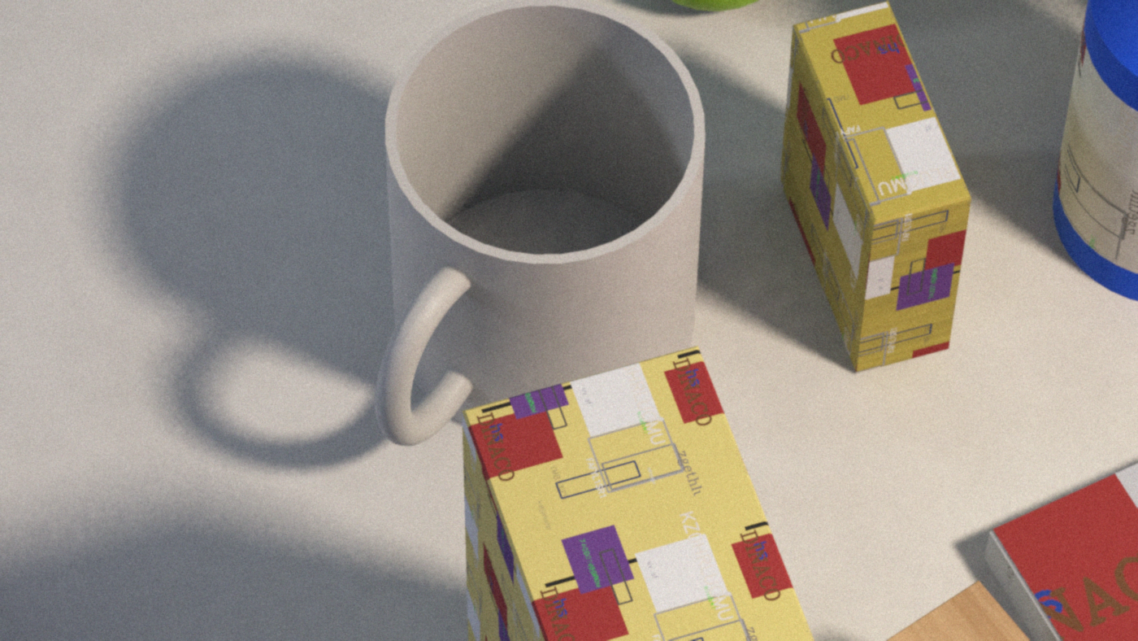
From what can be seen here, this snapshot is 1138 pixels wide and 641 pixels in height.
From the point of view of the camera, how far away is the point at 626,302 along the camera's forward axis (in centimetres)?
127.0

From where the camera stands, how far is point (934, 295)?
131.3 cm

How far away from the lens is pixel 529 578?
43.78 inches

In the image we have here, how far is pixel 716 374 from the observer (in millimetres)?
1338

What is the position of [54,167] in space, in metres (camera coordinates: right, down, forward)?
(-0.157, -0.047, 1.375)

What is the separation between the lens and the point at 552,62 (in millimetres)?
1309

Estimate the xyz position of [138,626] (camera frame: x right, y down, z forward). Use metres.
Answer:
(-0.123, 0.088, 1.294)

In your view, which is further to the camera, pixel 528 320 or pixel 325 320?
pixel 325 320

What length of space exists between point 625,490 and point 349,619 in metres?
0.192

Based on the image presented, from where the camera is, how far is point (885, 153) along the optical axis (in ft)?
4.196

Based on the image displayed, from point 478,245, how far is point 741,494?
15.1 cm

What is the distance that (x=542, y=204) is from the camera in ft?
4.476

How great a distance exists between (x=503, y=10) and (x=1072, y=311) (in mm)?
201

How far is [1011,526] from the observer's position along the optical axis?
4.242 ft

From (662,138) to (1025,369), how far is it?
131 millimetres

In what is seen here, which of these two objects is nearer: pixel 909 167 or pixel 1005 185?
pixel 909 167

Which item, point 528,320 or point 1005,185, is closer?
point 528,320

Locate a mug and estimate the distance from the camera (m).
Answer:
(536, 177), 1.361 m
